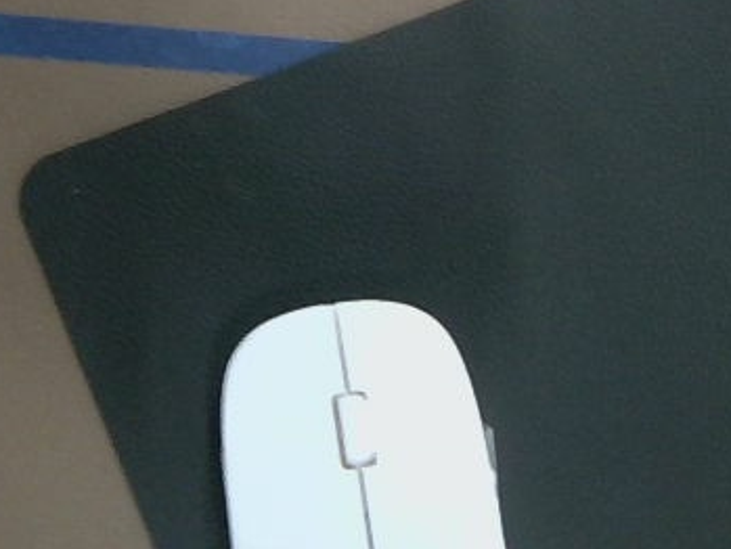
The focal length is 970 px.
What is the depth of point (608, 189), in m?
0.244
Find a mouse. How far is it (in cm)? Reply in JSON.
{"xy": [357, 457], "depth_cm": 21.8}
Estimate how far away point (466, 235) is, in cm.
23.9
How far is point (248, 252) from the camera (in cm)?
23.2
